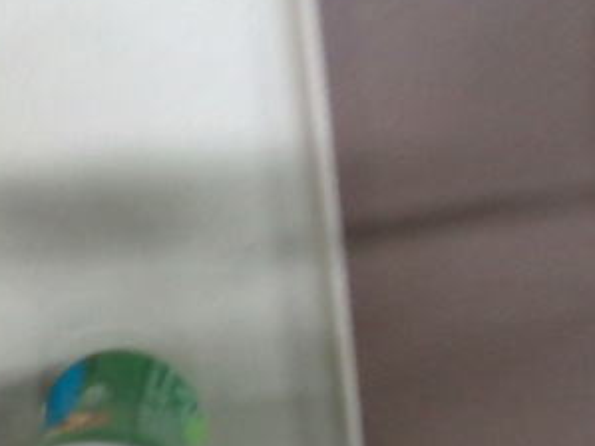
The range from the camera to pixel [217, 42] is 22.3 cm.
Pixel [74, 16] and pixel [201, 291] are 9.2 cm apart.
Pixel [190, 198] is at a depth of 23.2 cm.
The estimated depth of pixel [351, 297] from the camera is 24.6 cm.
